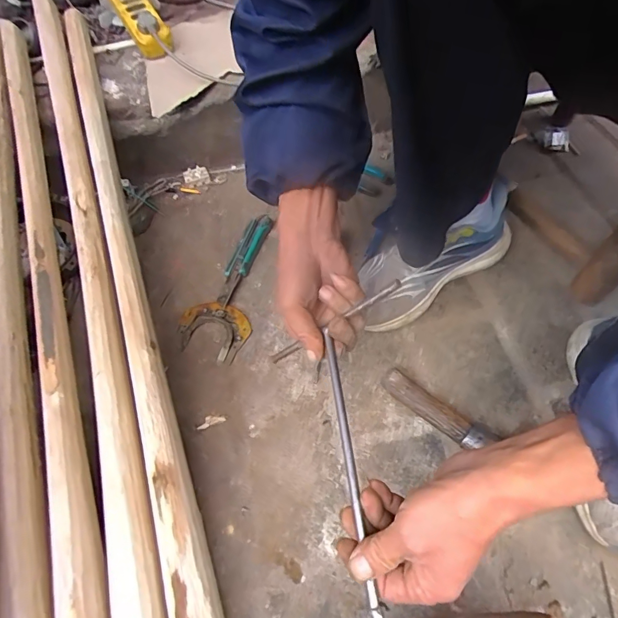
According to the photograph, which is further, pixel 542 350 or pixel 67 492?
pixel 542 350

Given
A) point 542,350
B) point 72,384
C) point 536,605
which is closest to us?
point 536,605

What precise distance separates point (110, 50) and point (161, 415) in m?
0.69

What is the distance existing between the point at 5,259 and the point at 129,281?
16.8 centimetres

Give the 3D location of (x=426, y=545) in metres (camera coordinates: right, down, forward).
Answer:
(0.078, 0.157, 0.274)

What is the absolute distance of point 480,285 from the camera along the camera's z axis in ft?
2.04

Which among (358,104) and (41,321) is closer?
(358,104)

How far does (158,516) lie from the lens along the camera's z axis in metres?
0.42

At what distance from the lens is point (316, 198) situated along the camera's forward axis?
0.43 metres

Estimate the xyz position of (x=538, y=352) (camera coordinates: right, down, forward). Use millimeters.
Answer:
(311, 59, 555)

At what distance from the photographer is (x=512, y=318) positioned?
0.59 m

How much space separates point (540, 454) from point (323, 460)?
0.28m

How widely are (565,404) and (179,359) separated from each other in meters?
0.51

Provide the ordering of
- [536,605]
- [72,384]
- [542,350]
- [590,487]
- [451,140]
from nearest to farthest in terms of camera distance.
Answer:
[590,487], [451,140], [536,605], [72,384], [542,350]

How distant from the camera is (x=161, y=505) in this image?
0.43 m

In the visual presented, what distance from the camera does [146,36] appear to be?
704 mm

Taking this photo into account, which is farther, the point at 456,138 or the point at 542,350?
the point at 542,350

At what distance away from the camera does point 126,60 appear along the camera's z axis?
75.2cm

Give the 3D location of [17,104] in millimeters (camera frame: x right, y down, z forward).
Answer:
(-445, -312, 654)

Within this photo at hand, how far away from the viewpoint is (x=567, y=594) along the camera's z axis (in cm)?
40.9

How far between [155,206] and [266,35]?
468 mm

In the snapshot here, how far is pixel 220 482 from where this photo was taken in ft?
1.62

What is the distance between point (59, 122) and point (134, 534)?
0.59 meters
